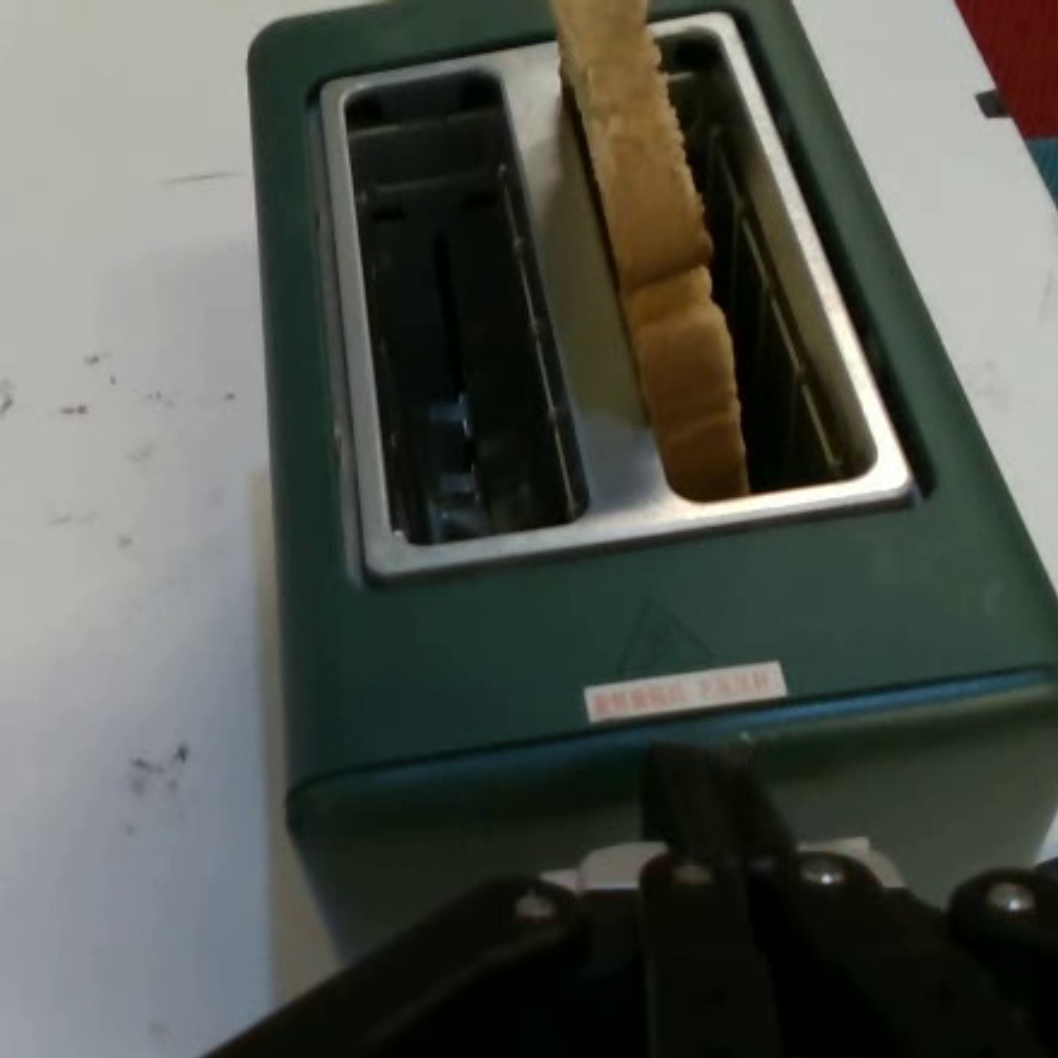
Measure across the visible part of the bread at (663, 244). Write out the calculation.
True size: about 1.7 cm
Opposite edges: (610, 258), (708, 234)
Size in the image = sqrt((708 - 610)^2 + (258 - 234)^2) = 101 px
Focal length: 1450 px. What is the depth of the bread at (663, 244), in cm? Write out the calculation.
Distance = focal length * true size / size in the image = 1450 * 1.7 / 101 = 24.4 cm
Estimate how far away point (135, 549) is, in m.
0.48
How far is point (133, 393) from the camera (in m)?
0.52
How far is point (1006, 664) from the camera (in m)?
0.23
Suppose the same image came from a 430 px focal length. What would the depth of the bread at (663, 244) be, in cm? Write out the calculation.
Distance = focal length * true size / size in the image = 430 * 1.7 / 101 = 7.2 cm
